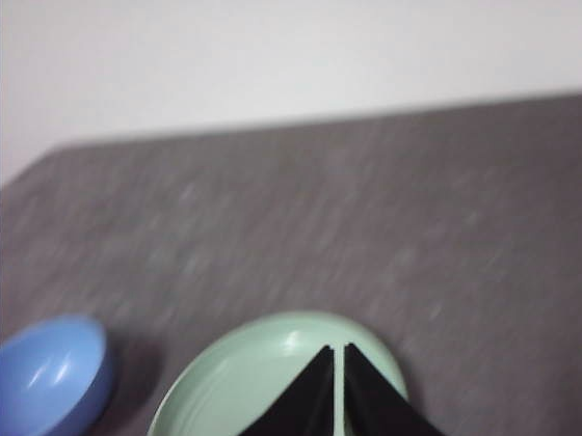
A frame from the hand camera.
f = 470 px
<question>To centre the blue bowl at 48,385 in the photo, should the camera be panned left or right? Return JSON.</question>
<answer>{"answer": "left"}</answer>
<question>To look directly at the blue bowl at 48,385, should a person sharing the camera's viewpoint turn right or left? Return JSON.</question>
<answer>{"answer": "left"}</answer>
